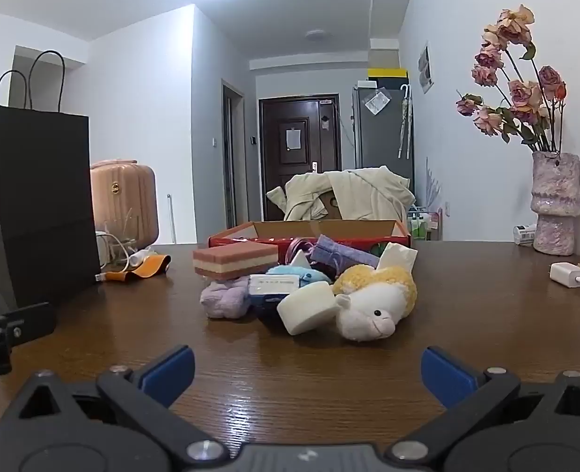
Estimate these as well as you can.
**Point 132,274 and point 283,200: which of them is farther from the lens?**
Point 283,200.

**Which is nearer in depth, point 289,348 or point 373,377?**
Point 373,377.

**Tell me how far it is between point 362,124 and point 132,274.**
114.3 inches.

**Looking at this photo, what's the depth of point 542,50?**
26.8 inches.

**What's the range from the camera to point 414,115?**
114.6 inches.

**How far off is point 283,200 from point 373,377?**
48.2 inches.

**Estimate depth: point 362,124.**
122.6 inches.

